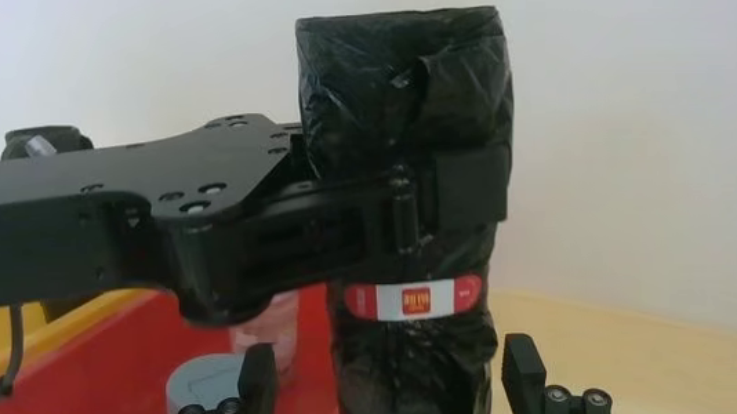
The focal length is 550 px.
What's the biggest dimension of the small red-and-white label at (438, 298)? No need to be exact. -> That's around 4 centimetres.
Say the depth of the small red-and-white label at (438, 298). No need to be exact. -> It's roughly 14 centimetres from the lens.
